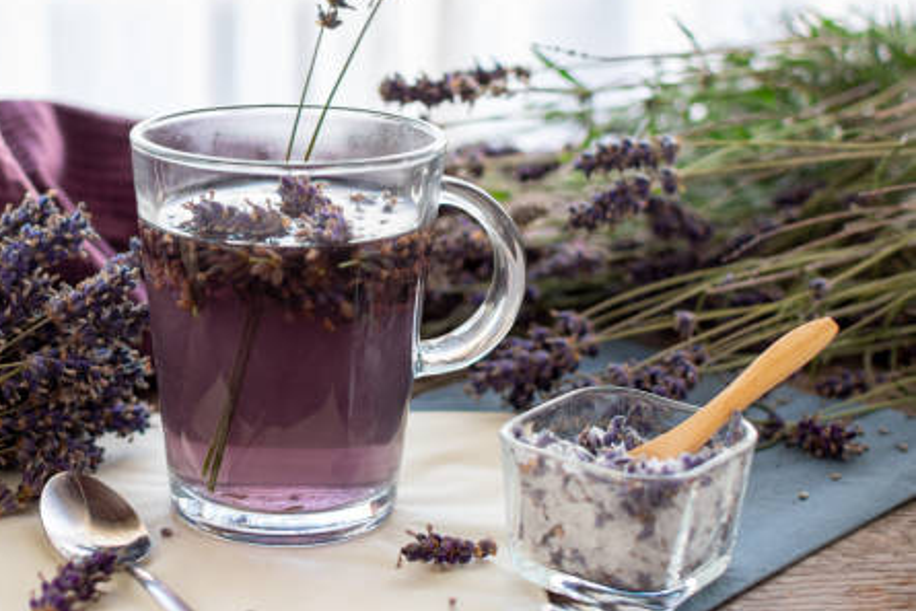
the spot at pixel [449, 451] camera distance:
0.577 meters
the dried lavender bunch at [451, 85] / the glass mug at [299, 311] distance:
0.149 meters
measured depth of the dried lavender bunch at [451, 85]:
0.626 meters
